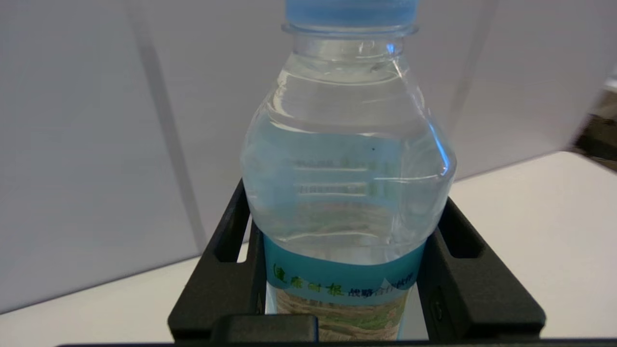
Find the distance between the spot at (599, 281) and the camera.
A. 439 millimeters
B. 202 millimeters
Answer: A
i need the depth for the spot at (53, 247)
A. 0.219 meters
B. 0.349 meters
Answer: B
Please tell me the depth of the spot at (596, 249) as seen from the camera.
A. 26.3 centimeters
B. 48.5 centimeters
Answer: B
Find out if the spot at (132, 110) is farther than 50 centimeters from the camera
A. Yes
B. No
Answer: B
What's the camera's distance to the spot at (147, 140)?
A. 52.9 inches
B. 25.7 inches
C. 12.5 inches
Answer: C
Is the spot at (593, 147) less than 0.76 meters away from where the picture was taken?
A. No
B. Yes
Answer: A
